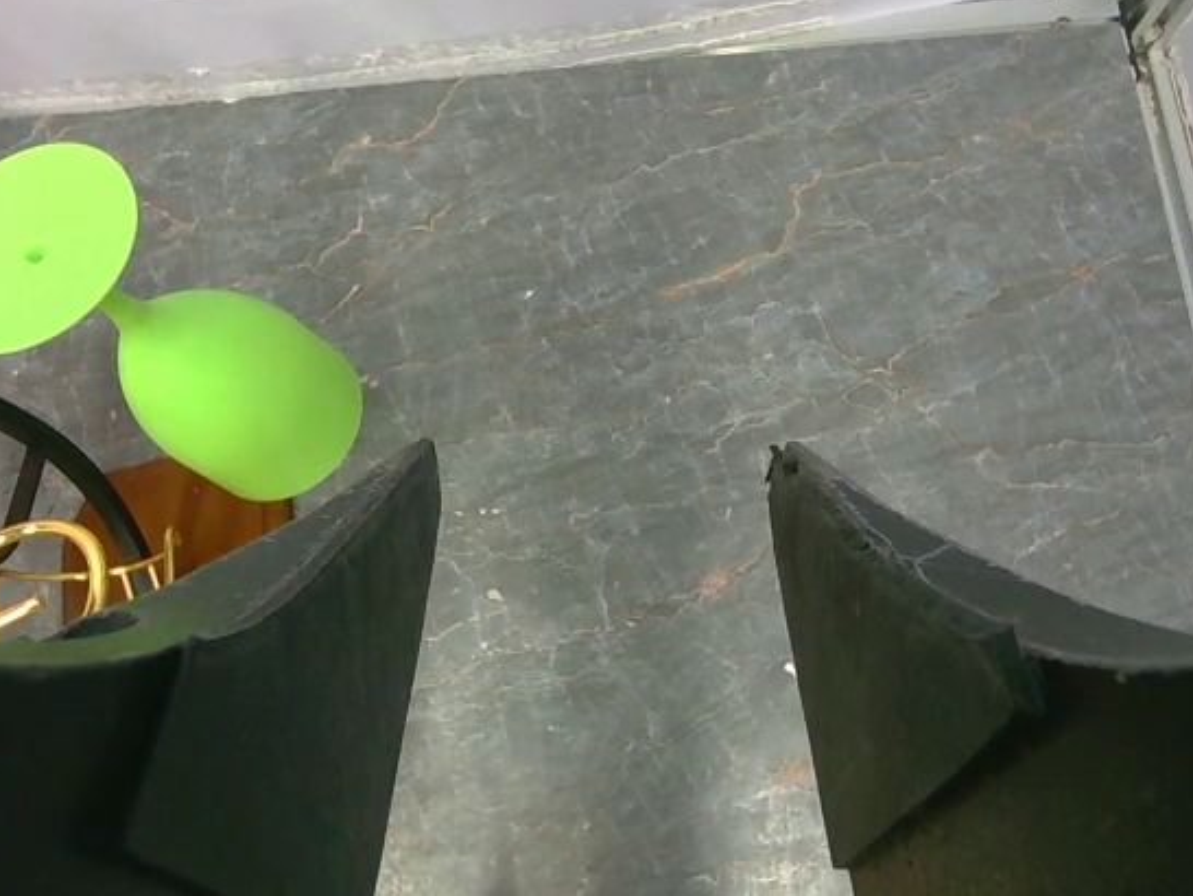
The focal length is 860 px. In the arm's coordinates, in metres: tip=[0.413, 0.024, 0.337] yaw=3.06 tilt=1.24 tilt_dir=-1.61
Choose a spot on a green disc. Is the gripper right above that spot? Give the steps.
Green disc: pixel (27, 250)
Going straight down, the gripper lands at: (675, 616)
Gap right in the picture: about -0.192 m
Gap up in the picture: about 0.093 m
Picture right, in the arm's axes = (cos(yaw), sin(yaw)) = (cos(3.06), sin(3.06)) = (-0.997, 0.082)
Picture up, in the arm's axes = (-sin(yaw), cos(yaw)) = (-0.082, -0.997)
Move = gap right * picture right + gap up * picture up = -0.192 * (-0.997, 0.082) + 0.093 * (-0.082, -0.997) = (0.184, -0.108) m
New position = tip + move = (0.413, 0.024) + (0.184, -0.108) = (0.597, -0.084) m
Length of the move = sqrt(0.184^2 + (-0.108)^2) = 0.213 m
Lined up (within 0.02 m)? 0.213 >= 0.02, so no
